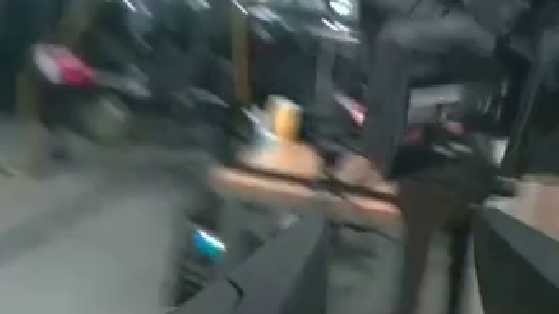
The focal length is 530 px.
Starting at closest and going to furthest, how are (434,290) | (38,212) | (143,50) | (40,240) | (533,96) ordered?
(533,96), (434,290), (40,240), (38,212), (143,50)

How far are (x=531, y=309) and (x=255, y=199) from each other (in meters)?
1.867

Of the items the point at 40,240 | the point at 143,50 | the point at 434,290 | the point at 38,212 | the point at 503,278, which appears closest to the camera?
the point at 503,278

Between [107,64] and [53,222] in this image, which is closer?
[53,222]

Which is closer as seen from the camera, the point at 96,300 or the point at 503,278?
the point at 503,278

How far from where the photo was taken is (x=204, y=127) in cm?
516.0

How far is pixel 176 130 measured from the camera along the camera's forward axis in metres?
5.187

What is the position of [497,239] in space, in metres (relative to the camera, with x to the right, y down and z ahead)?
(0.037, 0.014, 0.088)

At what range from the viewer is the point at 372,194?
197.1cm

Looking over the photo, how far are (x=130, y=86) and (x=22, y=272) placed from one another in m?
2.179

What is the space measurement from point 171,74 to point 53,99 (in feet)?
3.326

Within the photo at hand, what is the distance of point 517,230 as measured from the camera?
0.087 meters

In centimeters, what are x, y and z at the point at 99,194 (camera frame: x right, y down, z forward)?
(-131.1, 27.5, 420.1)

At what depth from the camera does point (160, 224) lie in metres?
3.825

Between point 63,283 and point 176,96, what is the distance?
7.486 ft

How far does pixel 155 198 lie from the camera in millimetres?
4352

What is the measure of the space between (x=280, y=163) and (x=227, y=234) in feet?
1.207

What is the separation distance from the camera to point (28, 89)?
5062 mm

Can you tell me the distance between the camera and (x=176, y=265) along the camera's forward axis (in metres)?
2.700

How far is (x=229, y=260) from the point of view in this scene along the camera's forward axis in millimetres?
2032

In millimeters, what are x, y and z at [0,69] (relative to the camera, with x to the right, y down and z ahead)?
(-2434, -780, 5072)

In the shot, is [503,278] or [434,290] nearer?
[503,278]

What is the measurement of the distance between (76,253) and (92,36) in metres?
2.378
